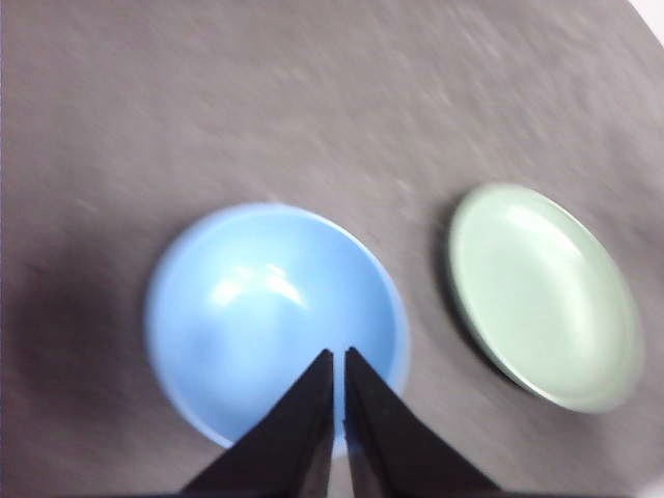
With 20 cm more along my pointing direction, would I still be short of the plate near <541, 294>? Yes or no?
yes
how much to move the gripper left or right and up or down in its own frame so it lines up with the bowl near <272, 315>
left by 4.3 cm, then down by 7.1 cm
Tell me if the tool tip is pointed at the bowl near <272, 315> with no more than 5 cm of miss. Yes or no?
no
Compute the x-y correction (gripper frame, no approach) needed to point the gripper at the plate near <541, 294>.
right by 17.8 cm, then down by 11.3 cm
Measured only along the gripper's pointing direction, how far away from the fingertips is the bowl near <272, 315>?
15.7 cm
